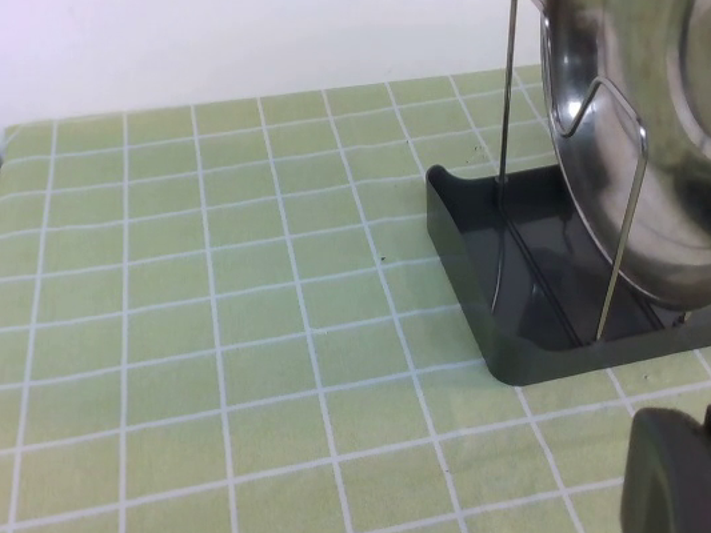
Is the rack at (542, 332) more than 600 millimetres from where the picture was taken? Nope
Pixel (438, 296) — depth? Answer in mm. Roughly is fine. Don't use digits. Four hundred sixty-five millimetres
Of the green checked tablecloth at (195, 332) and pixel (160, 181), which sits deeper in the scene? Pixel (160, 181)
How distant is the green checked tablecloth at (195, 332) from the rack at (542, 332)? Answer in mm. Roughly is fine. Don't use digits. One hundred ninety-three millimetres
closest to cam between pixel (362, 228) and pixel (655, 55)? Pixel (655, 55)
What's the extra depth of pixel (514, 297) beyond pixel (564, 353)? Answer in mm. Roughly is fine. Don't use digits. Sixty-one millimetres
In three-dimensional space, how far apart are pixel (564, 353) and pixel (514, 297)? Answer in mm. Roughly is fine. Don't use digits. Sixty-seven millimetres
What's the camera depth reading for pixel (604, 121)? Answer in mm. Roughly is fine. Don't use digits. Four hundred fifty-five millimetres
